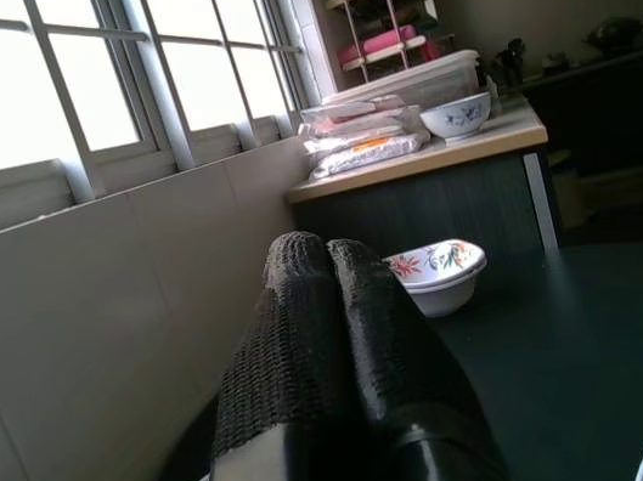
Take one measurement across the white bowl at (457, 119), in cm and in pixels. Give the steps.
Actual span ≈ 9.5 cm
Edge pixels: (430, 128), (489, 110)
Span in the image = √((489 - 430)² + (128 - 110)²) = 62 px
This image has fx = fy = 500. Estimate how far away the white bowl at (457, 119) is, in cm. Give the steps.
Distance = focal length × actual span / span in the image = 500 × 9.5 / 62 = 76.6 cm
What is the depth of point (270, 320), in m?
0.069
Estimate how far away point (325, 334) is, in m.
0.065
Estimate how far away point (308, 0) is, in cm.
124.5
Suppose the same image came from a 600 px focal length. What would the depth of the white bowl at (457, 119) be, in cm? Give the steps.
Distance = focal length × actual span / span in the image = 600 × 9.5 / 62 = 91.9 cm
